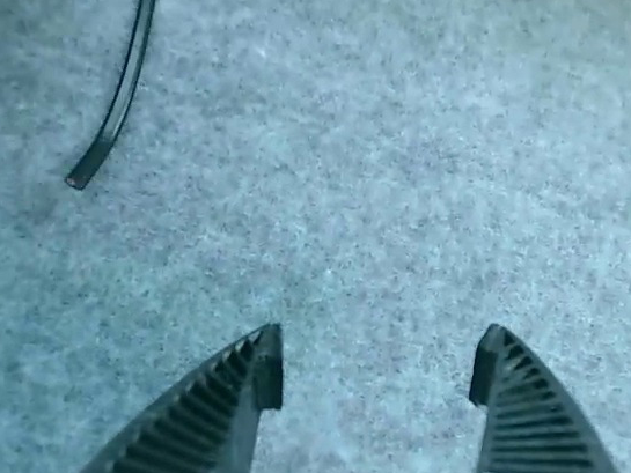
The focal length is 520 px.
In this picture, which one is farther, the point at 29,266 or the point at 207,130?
the point at 207,130

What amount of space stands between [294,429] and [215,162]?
87 millimetres

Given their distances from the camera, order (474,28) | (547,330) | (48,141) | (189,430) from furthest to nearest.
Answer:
(474,28) > (547,330) > (48,141) > (189,430)

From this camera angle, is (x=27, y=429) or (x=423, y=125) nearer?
(x=27, y=429)

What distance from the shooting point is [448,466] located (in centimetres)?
16.0

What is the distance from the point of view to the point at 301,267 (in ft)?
0.55

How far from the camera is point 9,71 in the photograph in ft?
0.53

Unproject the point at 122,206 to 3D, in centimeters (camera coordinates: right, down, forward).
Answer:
(-5.8, -0.9, 15.9)

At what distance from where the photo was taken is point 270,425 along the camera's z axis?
0.15 metres

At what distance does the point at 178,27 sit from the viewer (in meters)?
0.18

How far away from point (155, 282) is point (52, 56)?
80 mm

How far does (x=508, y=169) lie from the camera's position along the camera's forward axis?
200mm

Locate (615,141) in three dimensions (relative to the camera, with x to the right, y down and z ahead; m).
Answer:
(0.126, -0.040, 0.218)

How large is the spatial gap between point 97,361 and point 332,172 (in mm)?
93

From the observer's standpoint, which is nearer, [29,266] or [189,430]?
[189,430]

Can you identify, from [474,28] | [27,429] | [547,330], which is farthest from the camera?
[474,28]

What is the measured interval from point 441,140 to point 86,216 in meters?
0.12

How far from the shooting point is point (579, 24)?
23.4cm

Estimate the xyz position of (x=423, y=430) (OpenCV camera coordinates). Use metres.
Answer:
(0.033, 0.060, 0.161)

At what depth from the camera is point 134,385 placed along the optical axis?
0.15 meters

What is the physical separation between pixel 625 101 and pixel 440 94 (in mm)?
91

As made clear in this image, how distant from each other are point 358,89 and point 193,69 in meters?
0.06

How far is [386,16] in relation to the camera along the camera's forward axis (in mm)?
207
